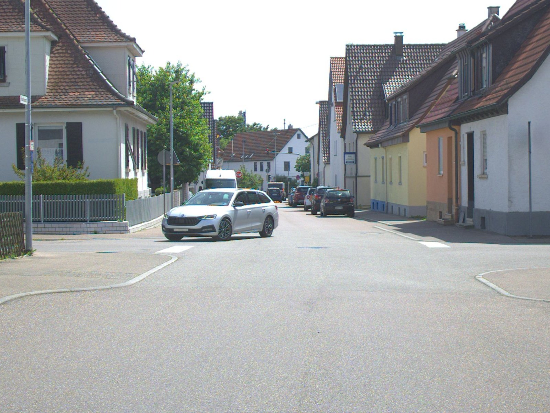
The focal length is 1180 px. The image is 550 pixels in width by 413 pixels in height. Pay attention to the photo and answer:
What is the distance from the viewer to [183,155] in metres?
52.8

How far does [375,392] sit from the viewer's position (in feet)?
29.0

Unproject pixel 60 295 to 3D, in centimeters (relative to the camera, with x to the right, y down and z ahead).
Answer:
(-290, 119, 1588)

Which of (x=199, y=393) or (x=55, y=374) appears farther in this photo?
(x=55, y=374)

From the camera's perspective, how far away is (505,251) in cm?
2707

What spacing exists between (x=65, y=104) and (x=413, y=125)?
21.2m

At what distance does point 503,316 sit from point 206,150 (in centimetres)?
4960

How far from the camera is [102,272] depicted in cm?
1929

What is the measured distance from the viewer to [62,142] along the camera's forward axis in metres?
46.2

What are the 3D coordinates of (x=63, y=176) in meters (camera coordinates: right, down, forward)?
(-7.03, -1.00, 39.05)

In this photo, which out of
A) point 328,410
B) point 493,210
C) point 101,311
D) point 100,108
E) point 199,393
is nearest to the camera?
point 328,410

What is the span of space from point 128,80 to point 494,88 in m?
14.7

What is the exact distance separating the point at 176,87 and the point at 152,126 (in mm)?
13324

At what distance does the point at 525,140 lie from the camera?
33484mm

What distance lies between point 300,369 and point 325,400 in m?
1.39

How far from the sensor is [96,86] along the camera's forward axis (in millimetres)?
42755

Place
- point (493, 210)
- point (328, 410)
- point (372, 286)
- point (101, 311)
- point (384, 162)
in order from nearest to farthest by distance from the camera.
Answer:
1. point (328, 410)
2. point (101, 311)
3. point (372, 286)
4. point (493, 210)
5. point (384, 162)

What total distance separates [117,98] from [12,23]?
4769 millimetres

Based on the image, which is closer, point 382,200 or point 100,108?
point 100,108

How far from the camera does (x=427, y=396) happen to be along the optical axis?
28.4ft

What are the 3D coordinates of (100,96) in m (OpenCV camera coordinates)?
(-6.27, -3.91, 42.36)

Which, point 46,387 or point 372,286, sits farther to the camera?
point 372,286

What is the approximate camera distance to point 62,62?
142 feet
